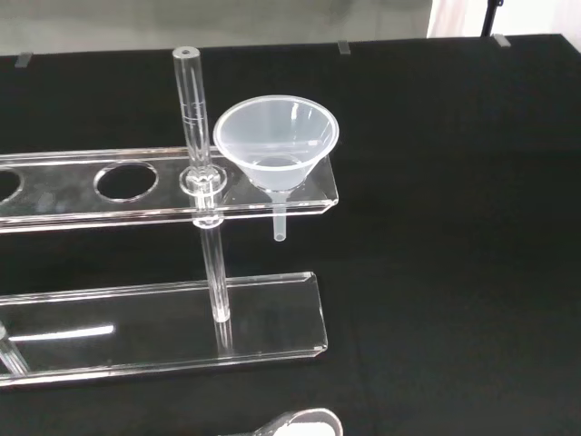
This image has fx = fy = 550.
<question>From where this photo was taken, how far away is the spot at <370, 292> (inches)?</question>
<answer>22.7 inches</answer>
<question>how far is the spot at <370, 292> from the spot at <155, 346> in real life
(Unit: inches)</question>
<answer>8.7 inches</answer>
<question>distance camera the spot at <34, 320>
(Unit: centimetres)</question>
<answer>54.4 centimetres</answer>
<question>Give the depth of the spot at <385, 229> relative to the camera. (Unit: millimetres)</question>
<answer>643 millimetres</answer>
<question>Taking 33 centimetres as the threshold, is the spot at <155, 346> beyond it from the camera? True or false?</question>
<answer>true</answer>
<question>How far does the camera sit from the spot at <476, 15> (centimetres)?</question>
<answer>127.6 centimetres</answer>
